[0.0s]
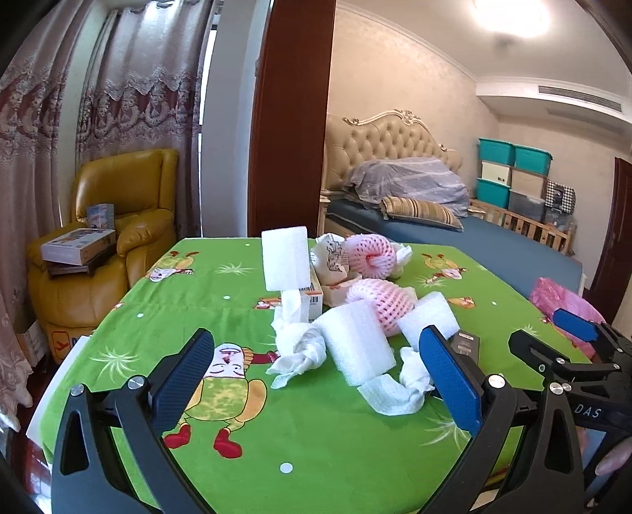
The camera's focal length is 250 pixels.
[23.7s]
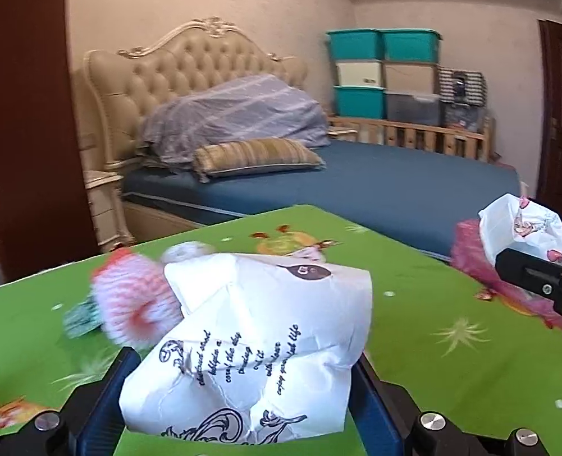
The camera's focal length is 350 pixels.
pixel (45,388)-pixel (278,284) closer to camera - pixel (278,284)
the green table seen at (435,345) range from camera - 29.9 cm
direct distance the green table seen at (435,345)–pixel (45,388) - 37.5 cm
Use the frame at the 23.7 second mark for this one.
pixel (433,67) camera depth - 285.8 cm
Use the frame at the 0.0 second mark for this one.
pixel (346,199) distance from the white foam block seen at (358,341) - 198.1 cm
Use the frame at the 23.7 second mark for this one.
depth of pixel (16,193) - 60.9 cm
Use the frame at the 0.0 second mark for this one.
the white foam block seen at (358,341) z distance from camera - 23.5 cm
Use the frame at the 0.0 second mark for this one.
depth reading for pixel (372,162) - 182.9 cm
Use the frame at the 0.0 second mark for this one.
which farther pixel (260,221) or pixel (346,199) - pixel (346,199)
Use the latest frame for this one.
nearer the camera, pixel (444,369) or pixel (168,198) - pixel (444,369)
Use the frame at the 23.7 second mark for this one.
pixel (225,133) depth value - 183.2 cm
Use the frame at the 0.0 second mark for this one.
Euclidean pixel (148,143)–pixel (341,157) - 162.4 cm
